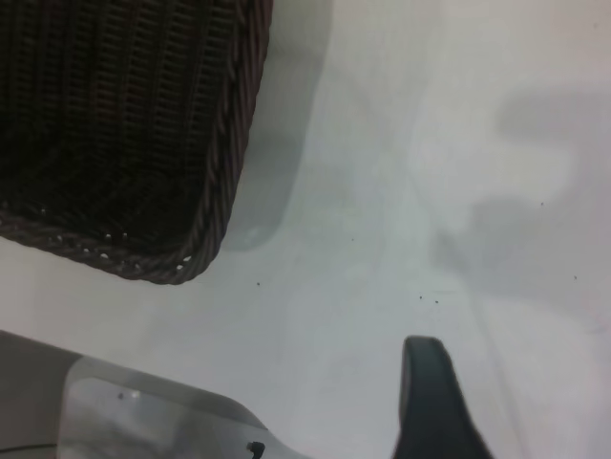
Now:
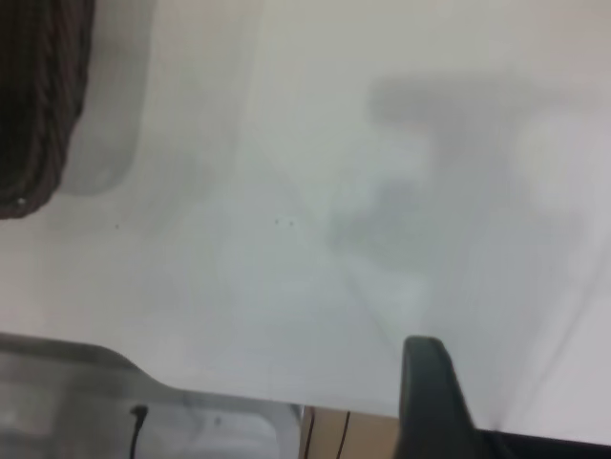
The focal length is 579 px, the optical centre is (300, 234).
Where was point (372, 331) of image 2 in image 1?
[523, 435]
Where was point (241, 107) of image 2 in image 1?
[401, 177]
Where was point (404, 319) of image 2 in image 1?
[562, 429]
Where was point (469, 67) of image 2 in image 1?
out of view
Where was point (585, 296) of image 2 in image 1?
out of view
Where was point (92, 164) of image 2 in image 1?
[245, 221]
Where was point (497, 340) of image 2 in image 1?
out of view
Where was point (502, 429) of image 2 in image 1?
out of view
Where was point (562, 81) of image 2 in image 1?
out of view
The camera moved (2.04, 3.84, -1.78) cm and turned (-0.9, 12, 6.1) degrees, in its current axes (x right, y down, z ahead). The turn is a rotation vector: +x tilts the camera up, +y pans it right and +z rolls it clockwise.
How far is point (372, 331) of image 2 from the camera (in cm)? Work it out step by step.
Match in image 1: (523, 435)
Lens distortion: small
Corrected for the turn = (523, 435) rotated by (0.9, -12, -6.1) degrees = (410, 396)
Shift in y = 396 - 331 = 65 px
Pixels from centre = 396 - 234 = 162 px
Depth = (focal length * move down - pixels from centre * move ahead) / shift = (579 * 3.84 - 162 * (-1.78)) / 65 = (2223.36 - (-288.36)) / 65 = 2511.72 / 65 = 38.6 cm
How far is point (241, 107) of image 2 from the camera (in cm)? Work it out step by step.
Match in image 1: (401, 177)
Lens distortion: small
Corrected for the turn = (401, 177) rotated by (0.9, -12, -6.1) degrees = (272, 165)
Shift in y = 165 - 107 = 58 px
Pixels from centre = 165 - 234 = -69 px
Depth = (focal length * move down - pixels from centre * move ahead) / shift = (579 * 3.84 - (-69) * (-1.78)) / 58 = (2223.36 - 122.82) / 58 = 2100.54 / 58 = 36.2 cm
